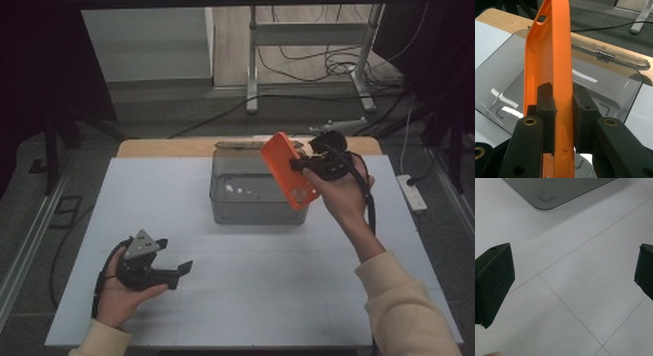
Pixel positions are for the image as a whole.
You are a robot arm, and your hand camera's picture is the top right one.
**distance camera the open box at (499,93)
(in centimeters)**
33.3 centimeters.

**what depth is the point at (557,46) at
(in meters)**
0.097 meters.

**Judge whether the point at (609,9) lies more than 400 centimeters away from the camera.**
No.

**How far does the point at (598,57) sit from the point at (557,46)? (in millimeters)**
176 millimeters.

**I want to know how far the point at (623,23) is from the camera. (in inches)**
56.6 inches.

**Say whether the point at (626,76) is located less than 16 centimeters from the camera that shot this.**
No.

